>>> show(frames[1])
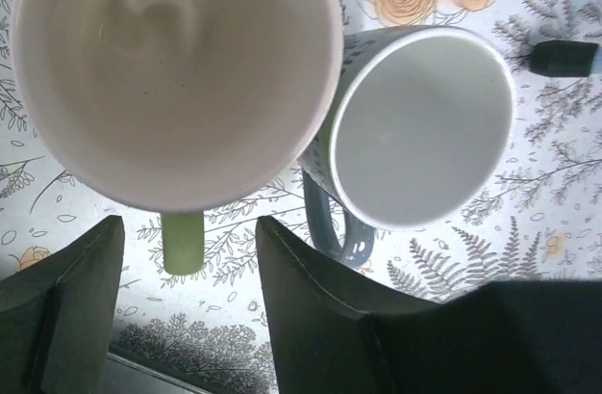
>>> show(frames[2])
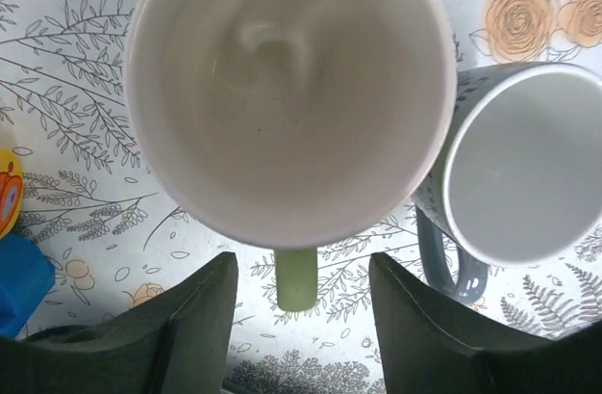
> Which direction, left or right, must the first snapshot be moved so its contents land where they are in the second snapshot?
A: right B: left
A
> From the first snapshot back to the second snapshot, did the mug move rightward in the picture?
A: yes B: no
A
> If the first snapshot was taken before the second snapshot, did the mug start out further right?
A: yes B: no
B
